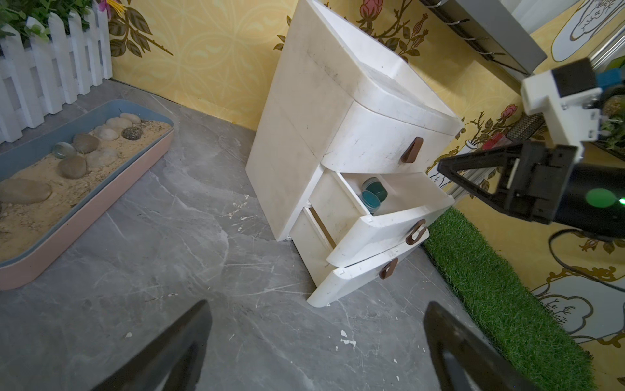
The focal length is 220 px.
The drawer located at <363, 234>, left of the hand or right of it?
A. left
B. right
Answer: B
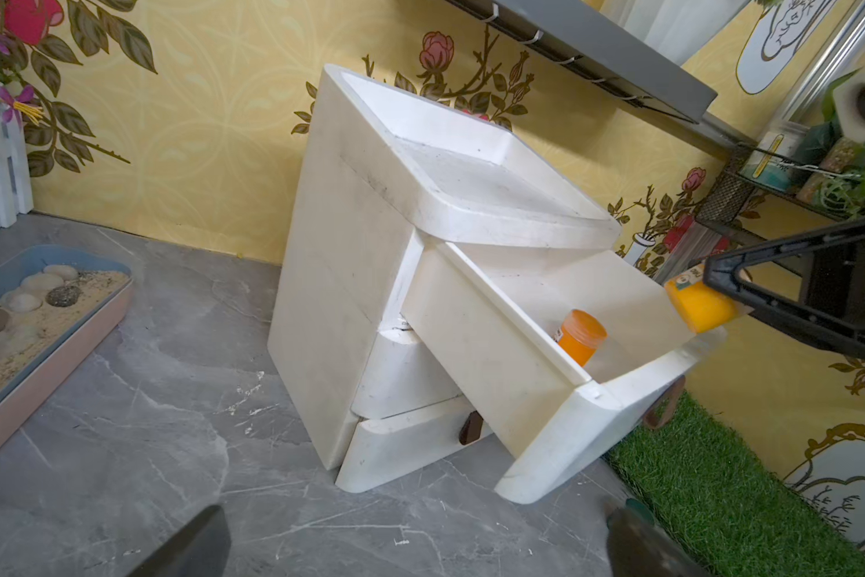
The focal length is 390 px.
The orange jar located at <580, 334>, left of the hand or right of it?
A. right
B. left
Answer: A
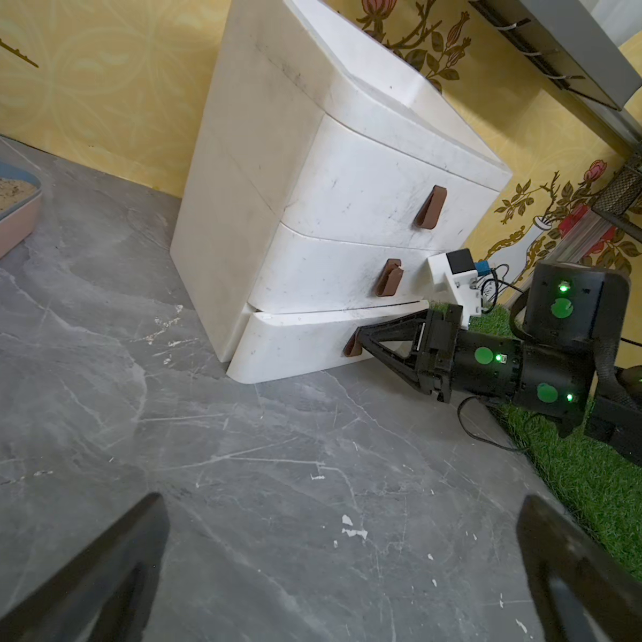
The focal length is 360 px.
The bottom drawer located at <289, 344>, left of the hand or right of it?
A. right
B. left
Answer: B
